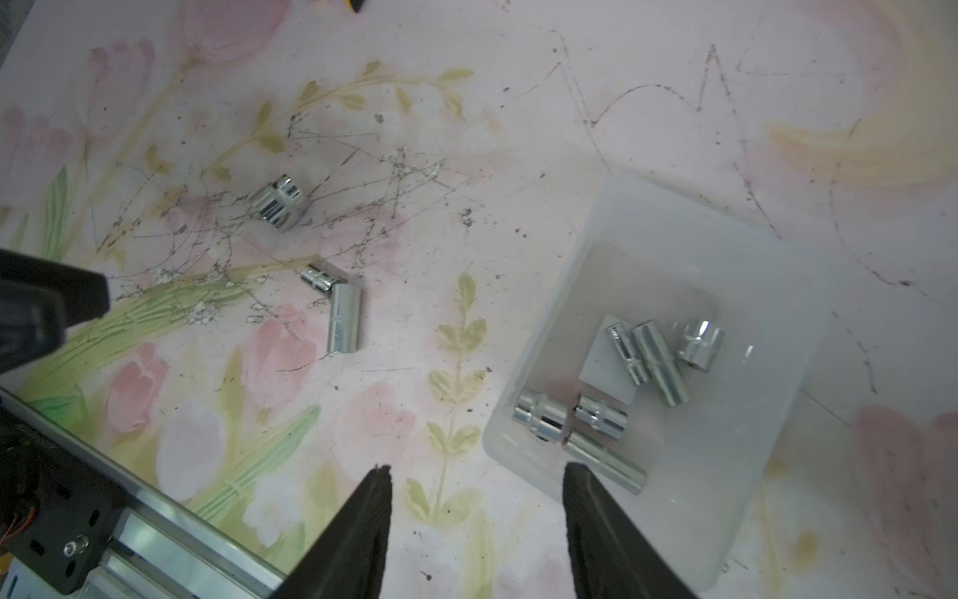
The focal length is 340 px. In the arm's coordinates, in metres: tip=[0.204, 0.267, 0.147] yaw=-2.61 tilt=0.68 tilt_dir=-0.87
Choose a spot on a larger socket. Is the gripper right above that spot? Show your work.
Larger socket: at (281, 201)
Spot straight below the gripper: (503, 416)
Error right in the image ≈ -0.158 m
Error up in the image ≈ 0.140 m
Image right, in the arm's axes = (cos(yaw), sin(yaw)) = (cos(-2.61), sin(-2.61)) = (-0.862, -0.507)
Image up, in the arm's axes = (-sin(yaw), cos(yaw)) = (0.507, -0.862)
Move = error right * image right + error up * image up = -0.158 * (-0.862, -0.507) + 0.140 * (0.507, -0.862) = (0.207, -0.041) m
Goal = tip + move = (0.204, 0.267) + (0.207, -0.041) = (0.411, 0.226) m
Length of the move = sqrt(0.207^2 + (-0.041)^2) = 0.211 m
Lined up (within 0.02 m)? 0.211 >= 0.02, so no
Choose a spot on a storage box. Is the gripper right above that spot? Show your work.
Storage box: at (725, 248)
Spot straight below the gripper: (503, 416)
Error right in the image ≈ 0.150 m
Error up in the image ≈ 0.102 m
Image right, in the arm's axes = (cos(yaw), sin(yaw)) = (cos(-2.61), sin(-2.61)) = (-0.862, -0.507)
Image up, in the arm's axes = (-sin(yaw), cos(yaw)) = (0.507, -0.862)
Move = error right * image right + error up * image up = 0.150 * (-0.862, -0.507) + 0.102 * (0.507, -0.862) = (-0.078, -0.164) m
Goal = tip + move = (0.204, 0.267) + (-0.078, -0.164) = (0.126, 0.103) m
Length of the move = sqrt((-0.078)^2 + (-0.164)^2) = 0.182 m
Lined up (within 0.02 m)? 0.182 >= 0.02, so no
